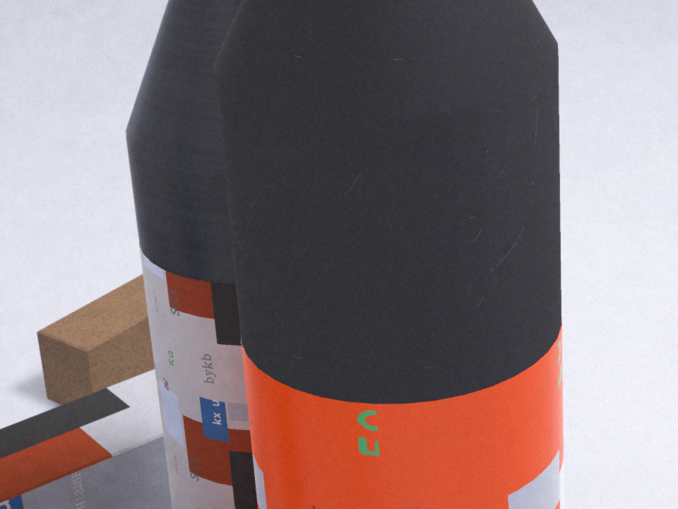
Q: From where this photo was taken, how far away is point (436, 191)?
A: 43.3 cm.
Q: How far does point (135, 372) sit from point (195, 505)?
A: 19.7 cm.
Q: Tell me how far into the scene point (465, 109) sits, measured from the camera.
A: 42.7 cm.
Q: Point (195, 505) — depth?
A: 58.2 cm.
